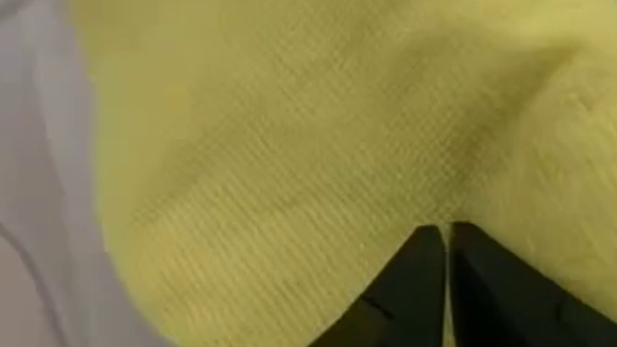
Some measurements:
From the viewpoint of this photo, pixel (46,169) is 30.0cm away.
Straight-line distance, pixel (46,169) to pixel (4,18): 12.2cm.
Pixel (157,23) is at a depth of 14.2cm.
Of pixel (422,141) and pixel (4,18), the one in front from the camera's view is pixel (422,141).
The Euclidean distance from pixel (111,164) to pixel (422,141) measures 7.7cm.
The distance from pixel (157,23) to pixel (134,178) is 3.8cm.
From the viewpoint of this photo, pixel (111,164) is 14.4cm away.
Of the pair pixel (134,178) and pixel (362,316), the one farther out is pixel (134,178).
